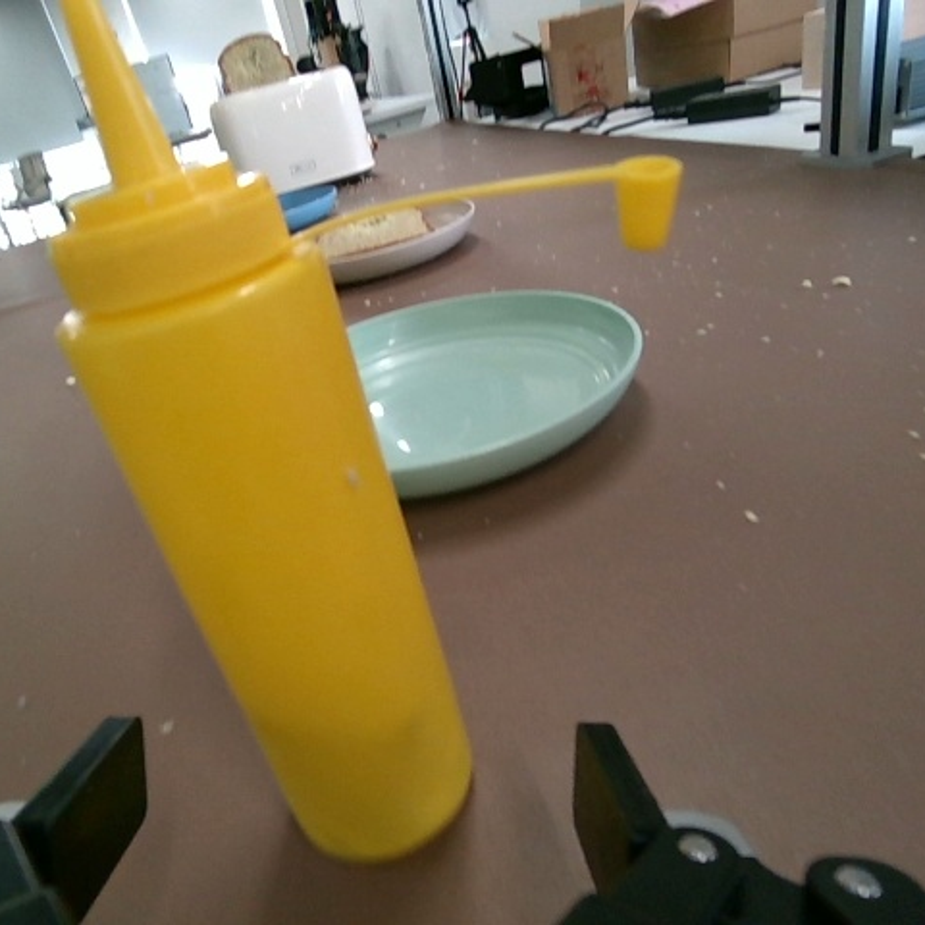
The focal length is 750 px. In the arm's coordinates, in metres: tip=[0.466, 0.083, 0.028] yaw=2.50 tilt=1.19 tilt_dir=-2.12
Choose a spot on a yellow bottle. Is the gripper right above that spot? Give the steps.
Yellow bottle: pixel (203, 332)
Going straight down, the gripper lands at: (366, 737)
Gap right in the image ≈ 0.001 m
Gap up in the image ≈ -0.007 m (as if seen from straight overhead; perspective puts the point's pixel above the landing spot)
Image right, in the arm's axes = (cos(yaw), sin(yaw)) = (cos(2.50), sin(2.50)) = (-0.801, 0.598)
Image up, in the arm's axes = (-sin(yaw), cos(yaw)) = (-0.598, -0.801)
Move = gap right × image right + gap up × image up = 0.001 × (-0.801, 0.598) + (-0.007) × (-0.598, -0.801) = (0.003, 0.006) m
Goal = tip + move = (0.466, 0.083) + (0.003, 0.006) = (0.469, 0.089) m
Length of the move = √(0.003² + 0.006²) = 0.007 m
Lined up (within 0.02 m)? 0.007 < 0.02, so yes
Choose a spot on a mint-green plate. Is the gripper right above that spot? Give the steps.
Mint-green plate: pixel (480, 384)
Going straight down, the gripper lands at: (366, 737)
Gap right in the image ≈ 0.042 m
Gap up in the image ≈ 0.239 m
Image right, in the arm's axes = (cos(yaw), sin(yaw)) = (cos(2.50), sin(2.50)) = (-0.801, 0.598)
Image up, in the arm's axes = (-sin(yaw), cos(yaw)) = (-0.598, -0.801)
Move = gap right × image right + gap up × image up = 0.042 × (-0.801, 0.598) + 0.239 × (-0.598, -0.801) = (-0.177, -0.166) m
Goal = tip + move = (0.466, 0.083) + (-0.177, -0.166) = (0.289, -0.083) m
Length of the move = √((-0.177)² + (-0.166)²) = 0.243 m
Lined up (within 0.02 m)? 0.243 ≥ 0.02, so no
